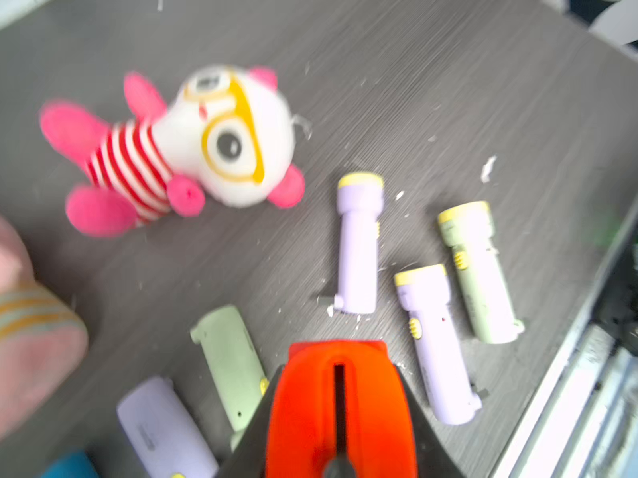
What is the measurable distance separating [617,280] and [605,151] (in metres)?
0.153

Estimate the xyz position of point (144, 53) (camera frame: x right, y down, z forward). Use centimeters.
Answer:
(-21.6, -21.8, 33.9)

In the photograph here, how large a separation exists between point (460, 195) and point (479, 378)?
0.576 ft

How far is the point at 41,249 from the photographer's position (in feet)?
0.915

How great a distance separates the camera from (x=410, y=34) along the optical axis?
34.8cm

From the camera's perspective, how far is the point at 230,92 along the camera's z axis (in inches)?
8.63

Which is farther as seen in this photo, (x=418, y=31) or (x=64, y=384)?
(x=418, y=31)

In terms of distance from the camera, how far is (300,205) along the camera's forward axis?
28.9 centimetres

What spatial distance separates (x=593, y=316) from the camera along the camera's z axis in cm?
26.2

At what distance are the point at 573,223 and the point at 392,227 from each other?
0.209 m

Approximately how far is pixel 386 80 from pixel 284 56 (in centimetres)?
13.2

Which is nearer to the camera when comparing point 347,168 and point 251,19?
point 347,168

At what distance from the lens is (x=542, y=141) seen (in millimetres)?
310

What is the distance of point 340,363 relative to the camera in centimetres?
7.2

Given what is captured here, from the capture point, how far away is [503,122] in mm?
316

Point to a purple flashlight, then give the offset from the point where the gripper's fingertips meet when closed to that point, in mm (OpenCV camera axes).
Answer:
[162, 426], offset (-120, 82, 112)

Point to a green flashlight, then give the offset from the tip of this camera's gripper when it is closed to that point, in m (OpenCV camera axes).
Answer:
[233, 364], offset (-0.075, 0.049, 0.131)

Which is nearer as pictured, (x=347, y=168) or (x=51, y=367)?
(x=51, y=367)

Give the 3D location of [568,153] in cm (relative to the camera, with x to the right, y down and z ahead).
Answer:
(30.5, -9.8, 30.6)
